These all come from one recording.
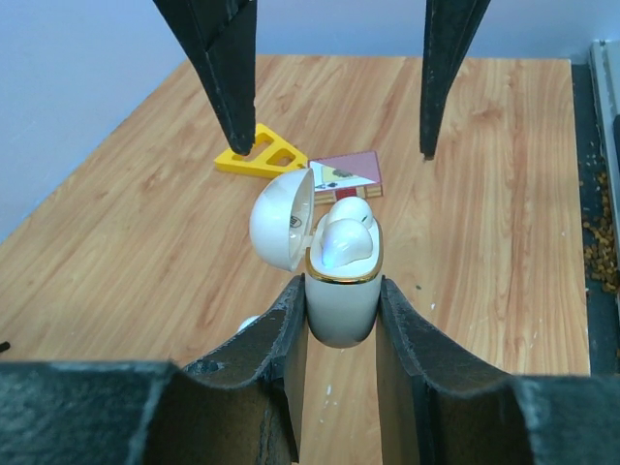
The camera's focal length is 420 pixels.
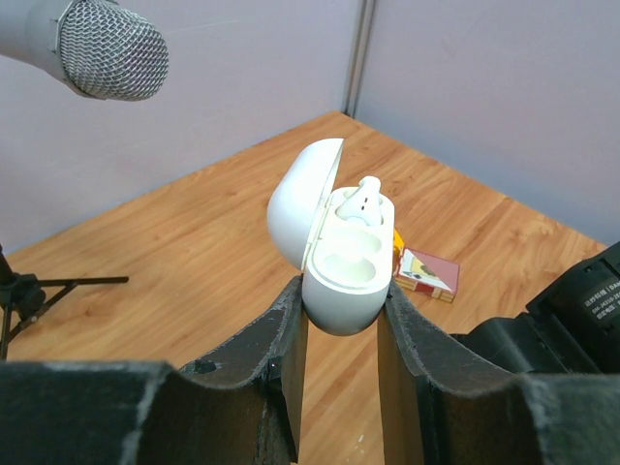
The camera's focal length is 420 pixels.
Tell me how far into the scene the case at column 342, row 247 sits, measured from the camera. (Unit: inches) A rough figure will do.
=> 5
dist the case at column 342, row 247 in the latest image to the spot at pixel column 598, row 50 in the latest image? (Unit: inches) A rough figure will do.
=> 30
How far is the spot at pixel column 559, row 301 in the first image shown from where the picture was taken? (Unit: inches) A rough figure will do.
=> 15
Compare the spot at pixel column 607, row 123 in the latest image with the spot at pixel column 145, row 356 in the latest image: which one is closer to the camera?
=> spot at pixel column 145, row 356 in the latest image
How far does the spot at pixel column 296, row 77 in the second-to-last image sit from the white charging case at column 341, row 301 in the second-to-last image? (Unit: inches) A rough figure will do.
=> 27
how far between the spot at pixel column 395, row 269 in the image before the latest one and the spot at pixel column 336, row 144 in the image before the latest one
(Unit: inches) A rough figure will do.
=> 9
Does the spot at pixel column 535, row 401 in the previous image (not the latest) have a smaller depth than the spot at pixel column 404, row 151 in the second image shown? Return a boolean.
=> True
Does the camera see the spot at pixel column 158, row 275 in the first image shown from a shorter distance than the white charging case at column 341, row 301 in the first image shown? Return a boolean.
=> False
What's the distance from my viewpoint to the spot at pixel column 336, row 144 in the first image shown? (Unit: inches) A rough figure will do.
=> 23
